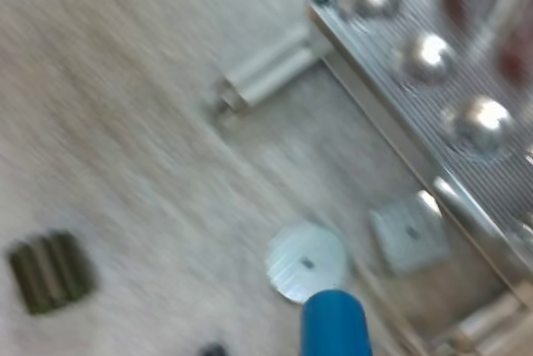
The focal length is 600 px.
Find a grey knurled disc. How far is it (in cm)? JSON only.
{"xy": [307, 259], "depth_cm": 36.5}
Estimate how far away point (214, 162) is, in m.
0.406
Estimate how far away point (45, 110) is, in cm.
41.2
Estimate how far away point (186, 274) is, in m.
0.391
